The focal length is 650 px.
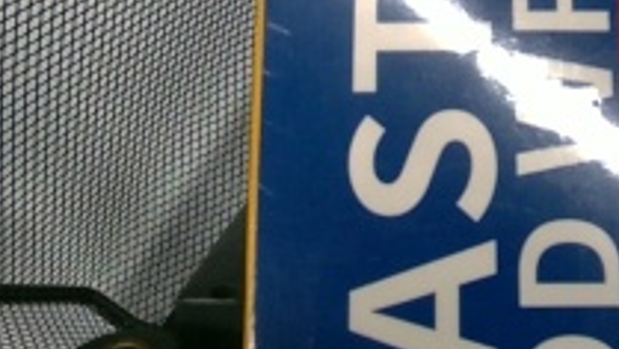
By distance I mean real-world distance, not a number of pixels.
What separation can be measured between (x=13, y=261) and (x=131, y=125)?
0.074 metres

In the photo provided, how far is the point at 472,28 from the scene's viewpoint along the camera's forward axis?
69mm

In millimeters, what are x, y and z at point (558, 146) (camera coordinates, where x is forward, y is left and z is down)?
(65, -26, -3)

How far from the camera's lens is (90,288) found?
273 millimetres

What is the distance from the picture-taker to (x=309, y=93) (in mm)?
73

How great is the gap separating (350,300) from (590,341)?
2.5 cm

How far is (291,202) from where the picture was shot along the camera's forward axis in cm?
7.1

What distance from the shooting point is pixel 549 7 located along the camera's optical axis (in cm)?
6.7

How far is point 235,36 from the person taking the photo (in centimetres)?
27.4

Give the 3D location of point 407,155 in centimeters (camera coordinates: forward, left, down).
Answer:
(6.9, -1.1, -0.2)

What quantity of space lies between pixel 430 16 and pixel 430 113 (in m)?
0.011

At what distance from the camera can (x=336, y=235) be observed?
69mm

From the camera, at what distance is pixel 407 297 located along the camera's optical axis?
6.6cm

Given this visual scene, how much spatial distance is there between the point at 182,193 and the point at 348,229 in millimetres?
206

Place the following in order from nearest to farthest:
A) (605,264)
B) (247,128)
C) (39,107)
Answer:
1. (605,264)
2. (247,128)
3. (39,107)

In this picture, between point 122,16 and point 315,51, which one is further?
point 122,16

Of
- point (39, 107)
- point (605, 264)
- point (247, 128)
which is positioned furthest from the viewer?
point (39, 107)

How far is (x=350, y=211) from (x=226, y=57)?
21.4 centimetres

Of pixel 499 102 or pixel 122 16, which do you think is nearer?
pixel 499 102

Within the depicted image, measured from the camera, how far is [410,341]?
0.065 meters

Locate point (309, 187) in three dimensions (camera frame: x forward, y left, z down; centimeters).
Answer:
(7.1, 0.0, 0.1)

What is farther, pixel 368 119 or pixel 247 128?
pixel 247 128
